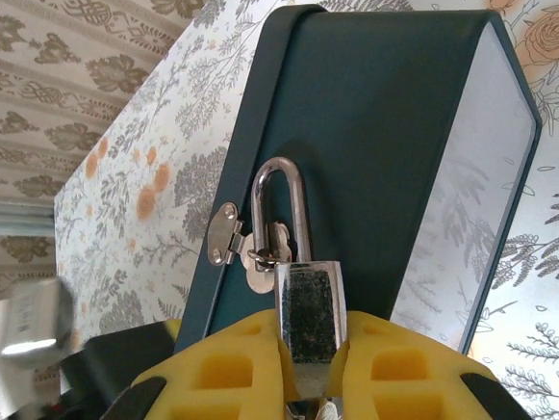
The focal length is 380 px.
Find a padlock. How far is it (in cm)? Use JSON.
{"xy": [310, 313], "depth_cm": 7.3}
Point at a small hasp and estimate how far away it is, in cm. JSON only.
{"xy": [229, 237], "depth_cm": 12.2}
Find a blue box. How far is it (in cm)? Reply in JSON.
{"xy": [382, 121], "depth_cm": 9.7}
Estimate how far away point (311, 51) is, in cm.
11.2
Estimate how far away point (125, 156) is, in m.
0.479
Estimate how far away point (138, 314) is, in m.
0.408
